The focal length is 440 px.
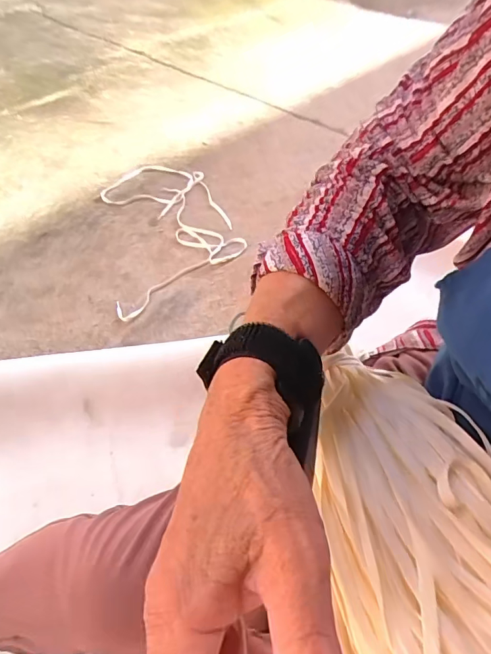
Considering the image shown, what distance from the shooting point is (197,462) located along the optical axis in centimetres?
18.0

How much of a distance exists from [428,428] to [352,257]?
4.81 inches

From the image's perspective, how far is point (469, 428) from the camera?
0.930ft

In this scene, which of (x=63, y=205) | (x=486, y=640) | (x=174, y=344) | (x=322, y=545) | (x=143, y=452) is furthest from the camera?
(x=63, y=205)

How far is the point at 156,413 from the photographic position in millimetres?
726

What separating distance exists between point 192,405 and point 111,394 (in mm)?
136

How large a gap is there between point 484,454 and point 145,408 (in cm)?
55.7

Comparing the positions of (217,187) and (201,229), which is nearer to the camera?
(201,229)

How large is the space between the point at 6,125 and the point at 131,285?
3.923 ft

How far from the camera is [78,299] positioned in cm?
95.6

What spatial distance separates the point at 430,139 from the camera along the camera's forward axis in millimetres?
241

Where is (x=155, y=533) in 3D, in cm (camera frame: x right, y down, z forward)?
(-5.9, 13.5, 28.7)

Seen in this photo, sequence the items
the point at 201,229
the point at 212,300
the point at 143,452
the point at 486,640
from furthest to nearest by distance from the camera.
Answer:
the point at 201,229 → the point at 212,300 → the point at 143,452 → the point at 486,640

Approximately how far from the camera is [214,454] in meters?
0.17

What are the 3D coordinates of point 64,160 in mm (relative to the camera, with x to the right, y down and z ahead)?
(-587, -540, 1430)

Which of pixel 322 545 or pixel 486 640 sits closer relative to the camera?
pixel 322 545

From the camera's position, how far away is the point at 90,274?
102.0 cm

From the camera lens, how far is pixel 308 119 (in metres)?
1.53

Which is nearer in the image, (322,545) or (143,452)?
(322,545)

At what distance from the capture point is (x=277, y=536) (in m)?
0.15

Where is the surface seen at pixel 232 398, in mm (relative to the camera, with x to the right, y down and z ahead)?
(-6, 30, 188)

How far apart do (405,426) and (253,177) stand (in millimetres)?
1104

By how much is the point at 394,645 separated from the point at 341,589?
0.123 feet
